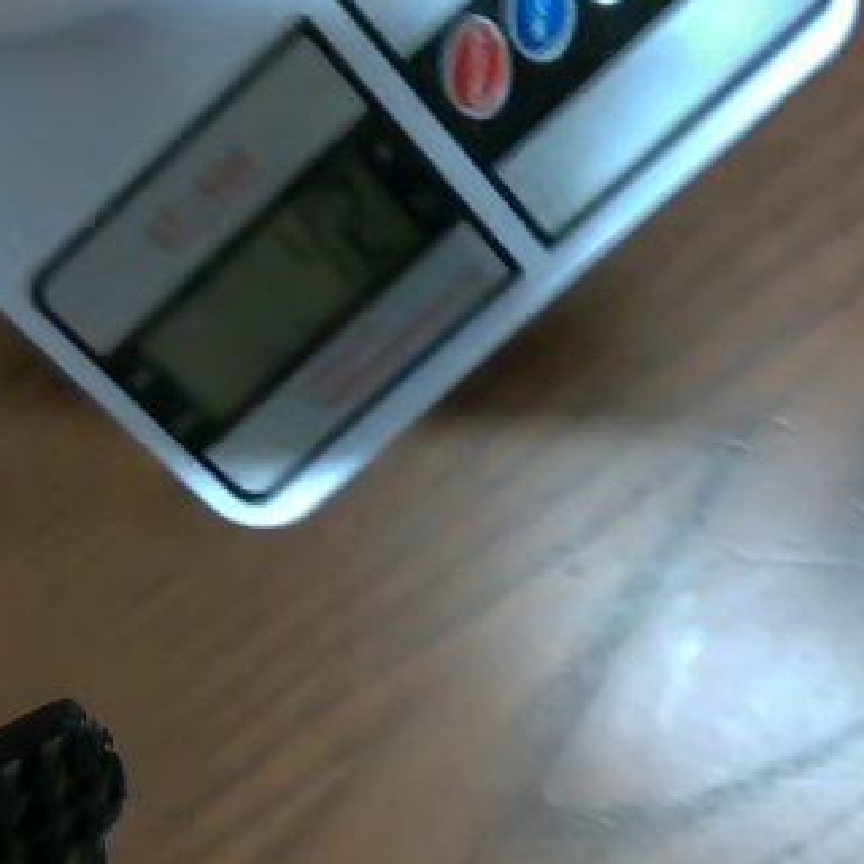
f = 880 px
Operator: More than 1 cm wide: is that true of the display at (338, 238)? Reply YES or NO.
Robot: YES
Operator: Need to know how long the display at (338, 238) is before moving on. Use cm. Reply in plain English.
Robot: 5.1 cm or so.
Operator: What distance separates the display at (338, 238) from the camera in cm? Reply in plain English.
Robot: It's about 15.3 cm away.
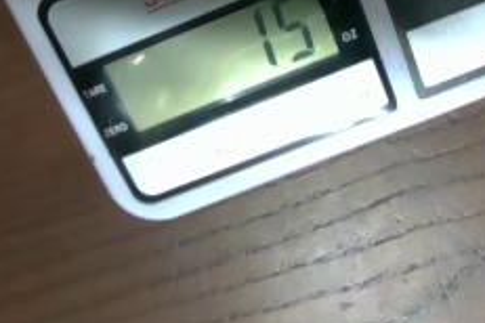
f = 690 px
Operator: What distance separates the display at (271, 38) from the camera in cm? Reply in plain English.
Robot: It's about 15.7 cm away.
